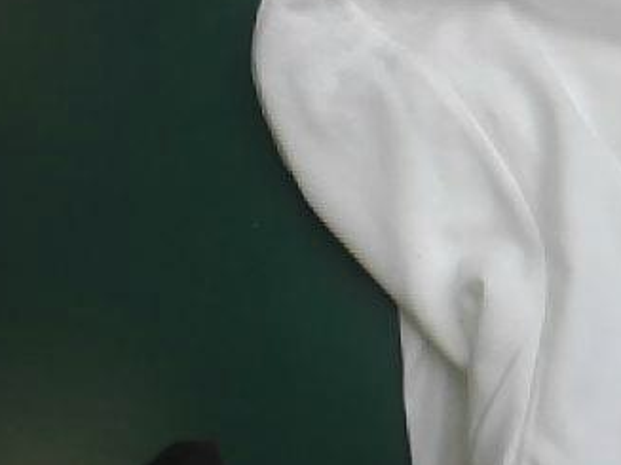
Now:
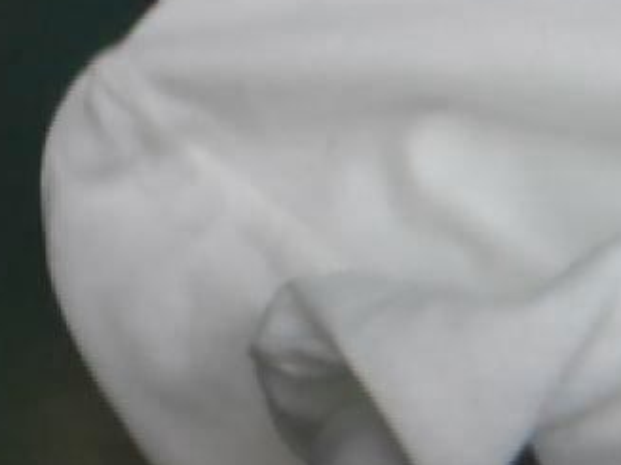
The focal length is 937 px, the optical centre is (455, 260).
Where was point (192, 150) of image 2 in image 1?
[351, 4]
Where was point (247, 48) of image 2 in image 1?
out of view
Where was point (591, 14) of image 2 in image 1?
out of view
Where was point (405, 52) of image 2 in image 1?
out of view
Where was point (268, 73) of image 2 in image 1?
out of view
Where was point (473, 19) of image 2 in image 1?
out of view
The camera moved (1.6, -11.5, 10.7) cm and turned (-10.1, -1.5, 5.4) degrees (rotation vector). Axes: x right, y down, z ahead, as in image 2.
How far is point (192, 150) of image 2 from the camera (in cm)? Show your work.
Match in image 1: (351, 4)
Lens distortion: small
Without the rotation = (351, 4) rotated by (10.1, 1.5, -5.4) degrees = (336, -172)
Shift in y = -172 − 150 = -322 px
Pixels from centre = -172 − 260 = -432 px
Depth = (focal length × move down − pixels from centre × move ahead) ÷ shift = (937 × (-11.5) − (-432) × 10.7) ÷ (-322) = (-10775.5 − (-4622.4)) ÷ (-322) = -6153.1 ÷ (-322) = 19.1 cm
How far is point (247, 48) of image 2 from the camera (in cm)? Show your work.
Match in image 1: out of view, so can't triangulate
Depth ≈ 18.4 cm
